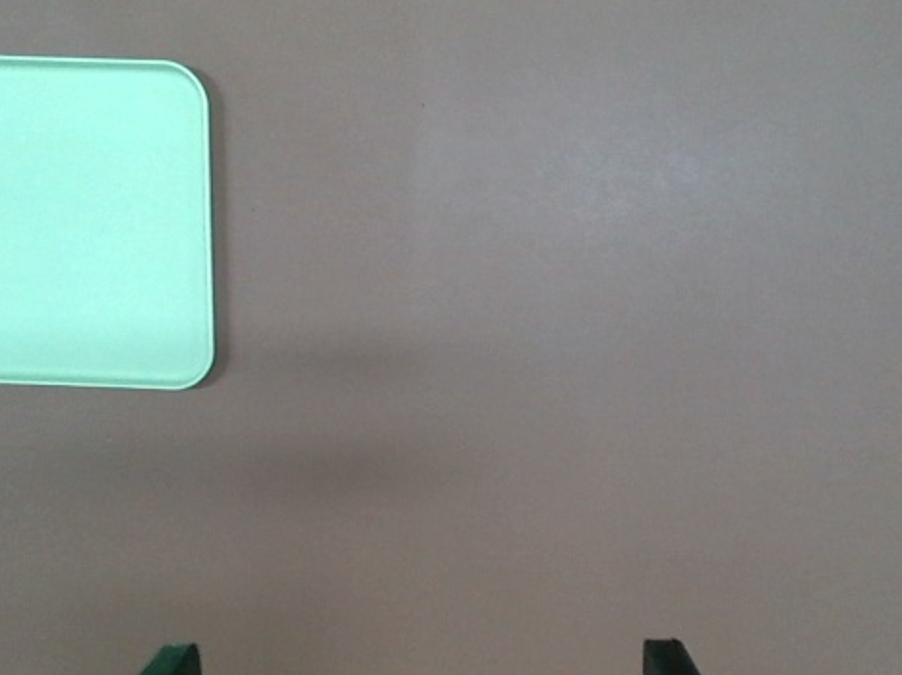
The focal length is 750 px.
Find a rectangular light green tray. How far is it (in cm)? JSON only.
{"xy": [31, 192], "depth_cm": 61.4}
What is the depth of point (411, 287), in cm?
62.6
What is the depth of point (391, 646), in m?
0.684
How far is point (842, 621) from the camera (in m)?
0.671
